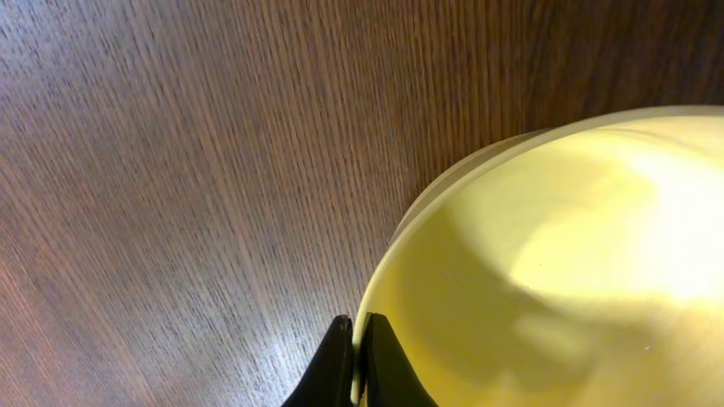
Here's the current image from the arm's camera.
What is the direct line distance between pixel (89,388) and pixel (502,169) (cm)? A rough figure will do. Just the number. 22
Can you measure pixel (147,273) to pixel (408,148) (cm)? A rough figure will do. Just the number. 11
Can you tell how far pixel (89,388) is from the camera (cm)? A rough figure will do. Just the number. 18
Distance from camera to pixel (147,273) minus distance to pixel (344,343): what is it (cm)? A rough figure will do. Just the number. 7
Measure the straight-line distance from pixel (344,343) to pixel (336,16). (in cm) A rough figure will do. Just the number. 9
